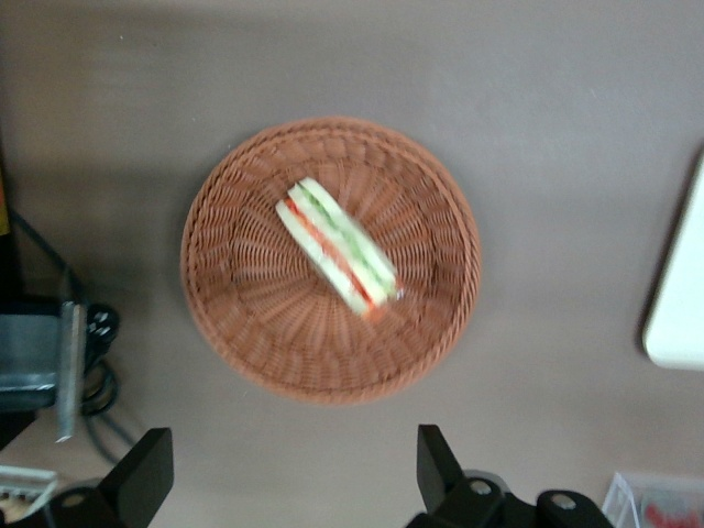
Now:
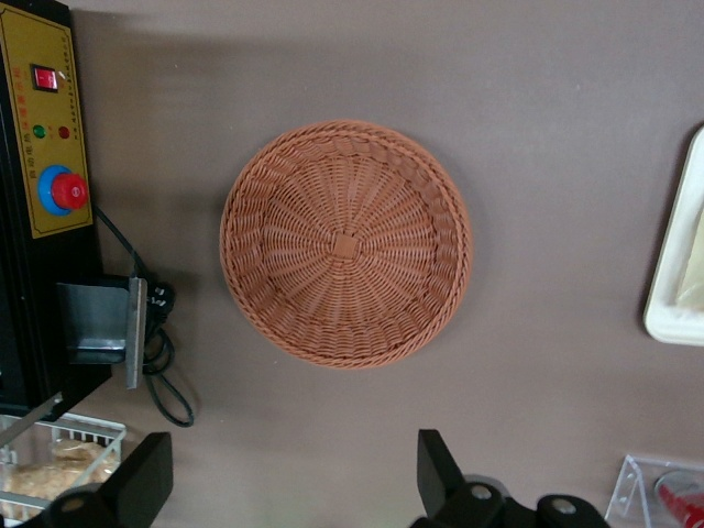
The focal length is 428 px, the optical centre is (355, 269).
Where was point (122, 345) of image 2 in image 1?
[51, 383]
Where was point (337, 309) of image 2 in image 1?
[319, 334]
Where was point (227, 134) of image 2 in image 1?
[188, 127]
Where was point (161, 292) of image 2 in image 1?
[103, 317]
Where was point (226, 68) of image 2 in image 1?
[187, 45]
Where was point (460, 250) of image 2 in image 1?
[467, 270]
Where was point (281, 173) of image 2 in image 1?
[257, 177]
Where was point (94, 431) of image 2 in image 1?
[13, 485]
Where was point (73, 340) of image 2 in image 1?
out of view
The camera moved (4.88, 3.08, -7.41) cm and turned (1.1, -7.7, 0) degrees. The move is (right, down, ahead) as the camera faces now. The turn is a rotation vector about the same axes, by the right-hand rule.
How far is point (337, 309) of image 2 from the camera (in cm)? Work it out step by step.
In image 1: (319, 334)
Lens distortion: small
Without the rotation = (319, 334) rotated by (-1.1, 7.7, 0) degrees = (377, 342)
Shift in x = 377 − 337 = 40 px
Pixels from centre = 377 − 355 = 22 px
Depth = (focal length × move right − pixels from centre × move ahead) / shift = (428 × 4.88 − 22 × (-7.41)) / 40 = (2088.64 − (-163.02)) / 40 = 2251.66 / 40 = 56.3 cm
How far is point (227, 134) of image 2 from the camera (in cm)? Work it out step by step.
In image 1: (188, 127)
Lens distortion: small
Without the rotation = (188, 127) rotated by (-1.1, 7.7, 0) degrees = (252, 142)
Shift in x = 252 − 227 = 25 px
Pixels from centre = 252 − 355 = -103 px
Depth = (focal length × move right − pixels from centre × move ahead) / shift = (428 × 4.88 − (-103) × (-7.41)) / 25 = (2088.64 − 763.23) / 25 = 1325.41 / 25 = 53.0 cm
